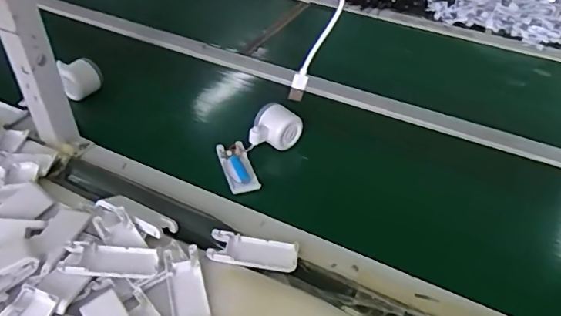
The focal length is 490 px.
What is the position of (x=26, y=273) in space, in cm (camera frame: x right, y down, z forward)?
(-26.5, 12.0, 51.3)

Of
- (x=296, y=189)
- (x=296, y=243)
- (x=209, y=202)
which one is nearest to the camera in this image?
(x=296, y=243)

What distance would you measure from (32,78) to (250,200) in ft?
1.12

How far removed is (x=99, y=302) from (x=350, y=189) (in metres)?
0.42

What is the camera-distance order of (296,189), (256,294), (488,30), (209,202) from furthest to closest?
(488,30) → (296,189) → (209,202) → (256,294)

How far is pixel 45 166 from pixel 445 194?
24.07 inches

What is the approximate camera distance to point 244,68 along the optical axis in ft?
3.43

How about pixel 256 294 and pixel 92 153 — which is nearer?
pixel 256 294

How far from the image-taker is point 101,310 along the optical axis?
51.7 cm

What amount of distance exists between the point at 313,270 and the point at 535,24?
777 millimetres

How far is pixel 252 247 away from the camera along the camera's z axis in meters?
0.58

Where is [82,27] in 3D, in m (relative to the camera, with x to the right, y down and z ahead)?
(-0.333, -0.219, 0.824)

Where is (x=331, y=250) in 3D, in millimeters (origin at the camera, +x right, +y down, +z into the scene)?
(62, 112, 595)

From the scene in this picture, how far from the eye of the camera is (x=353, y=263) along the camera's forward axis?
584 mm

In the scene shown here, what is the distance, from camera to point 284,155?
749 mm

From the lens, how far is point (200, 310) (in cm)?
51.6

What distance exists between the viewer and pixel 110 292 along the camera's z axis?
0.53m

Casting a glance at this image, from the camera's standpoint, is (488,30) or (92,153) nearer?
(92,153)

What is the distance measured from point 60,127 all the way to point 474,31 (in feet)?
2.74

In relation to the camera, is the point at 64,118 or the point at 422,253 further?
the point at 422,253

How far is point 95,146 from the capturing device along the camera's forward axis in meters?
0.73

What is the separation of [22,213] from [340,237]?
46.7 centimetres

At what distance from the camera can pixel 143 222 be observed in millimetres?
595
